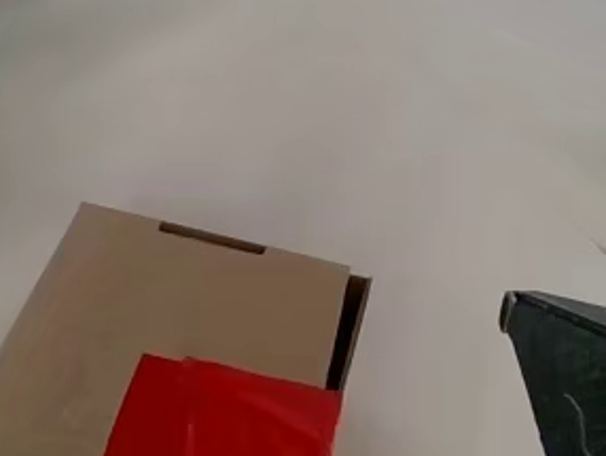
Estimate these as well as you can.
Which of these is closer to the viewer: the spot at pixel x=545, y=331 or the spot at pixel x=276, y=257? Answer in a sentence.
Comparing the spot at pixel x=545, y=331 and the spot at pixel x=276, y=257, the smaller distance from the camera belongs to the spot at pixel x=545, y=331.

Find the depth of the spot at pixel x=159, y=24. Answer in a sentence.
The distance from the camera to the spot at pixel x=159, y=24 is 44.8 cm.

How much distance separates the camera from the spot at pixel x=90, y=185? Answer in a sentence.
The camera is separated from the spot at pixel x=90, y=185 by 34.9 cm.

